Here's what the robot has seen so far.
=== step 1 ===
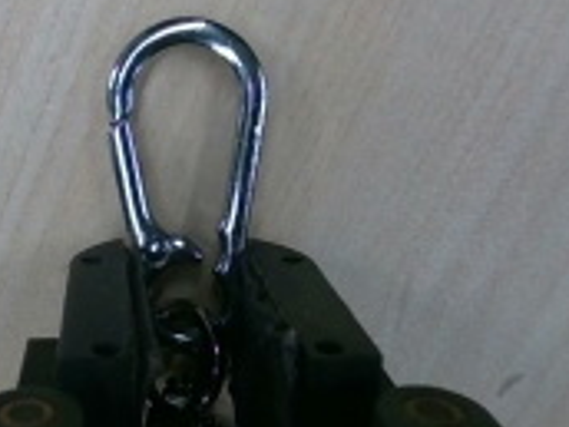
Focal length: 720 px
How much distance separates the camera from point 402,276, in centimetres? 11.6 centimetres.
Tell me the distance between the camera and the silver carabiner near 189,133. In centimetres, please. 10.6 centimetres.
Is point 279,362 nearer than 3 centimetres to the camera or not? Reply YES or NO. NO.
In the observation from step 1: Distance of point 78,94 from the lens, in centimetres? 10.2 centimetres.
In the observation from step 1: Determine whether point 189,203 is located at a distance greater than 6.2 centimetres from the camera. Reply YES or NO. YES.
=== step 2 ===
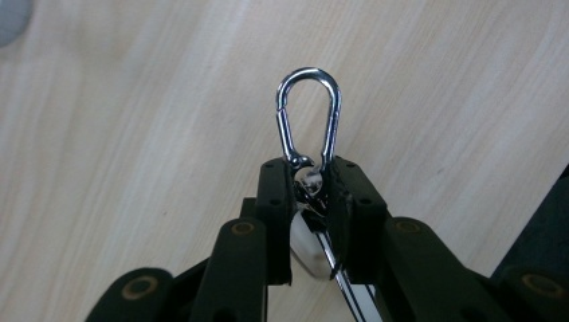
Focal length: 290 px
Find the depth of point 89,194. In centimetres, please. 16.8 centimetres.
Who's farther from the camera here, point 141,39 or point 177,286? Point 141,39.
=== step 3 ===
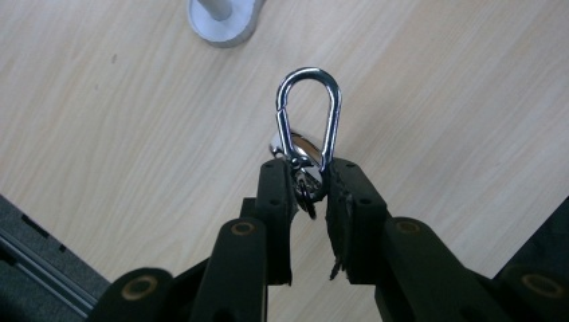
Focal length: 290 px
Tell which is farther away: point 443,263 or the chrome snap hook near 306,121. The chrome snap hook near 306,121.
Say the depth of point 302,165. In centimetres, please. 10.6 centimetres.
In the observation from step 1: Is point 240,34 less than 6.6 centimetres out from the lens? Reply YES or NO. NO.
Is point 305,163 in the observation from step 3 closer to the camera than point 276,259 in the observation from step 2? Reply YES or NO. NO.
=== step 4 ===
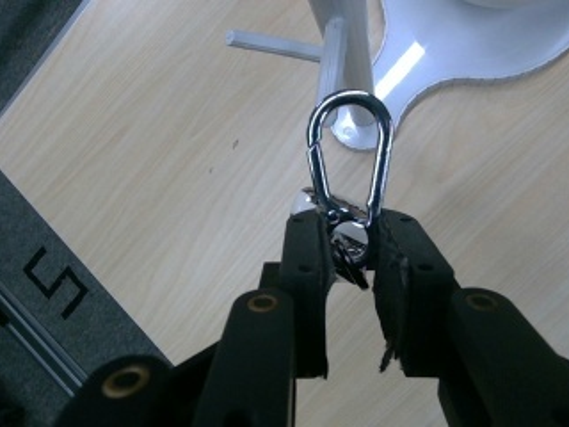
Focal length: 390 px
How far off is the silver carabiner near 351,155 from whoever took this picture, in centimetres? 32.5 centimetres.
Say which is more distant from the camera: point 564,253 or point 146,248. Point 146,248.
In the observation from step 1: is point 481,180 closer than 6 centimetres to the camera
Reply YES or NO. NO.
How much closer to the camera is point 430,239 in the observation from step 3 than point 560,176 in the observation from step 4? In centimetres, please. 21.8 centimetres.
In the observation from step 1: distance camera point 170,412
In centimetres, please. 8.7 centimetres.
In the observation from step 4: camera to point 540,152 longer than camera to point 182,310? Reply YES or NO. NO.
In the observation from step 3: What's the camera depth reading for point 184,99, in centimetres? 27.0 centimetres.
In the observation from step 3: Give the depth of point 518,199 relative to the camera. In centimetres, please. 24.1 centimetres.
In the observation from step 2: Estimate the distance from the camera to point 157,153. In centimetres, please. 16.3 centimetres.
